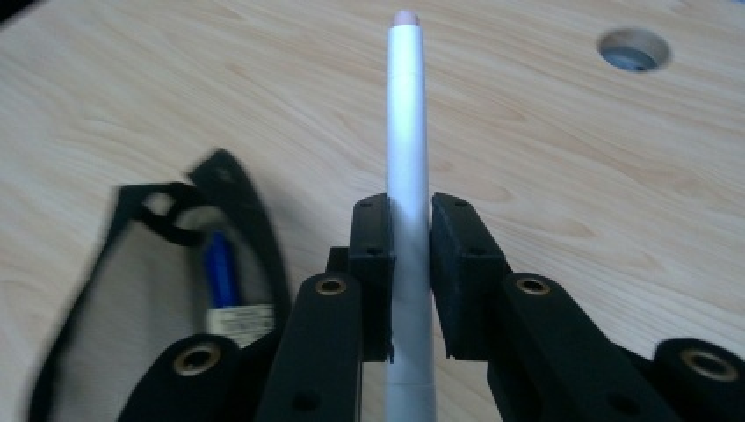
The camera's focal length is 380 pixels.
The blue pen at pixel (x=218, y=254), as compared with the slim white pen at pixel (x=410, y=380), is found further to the left in the image.
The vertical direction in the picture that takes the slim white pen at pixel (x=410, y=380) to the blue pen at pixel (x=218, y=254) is up.
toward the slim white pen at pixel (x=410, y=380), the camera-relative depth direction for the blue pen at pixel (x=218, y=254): closer
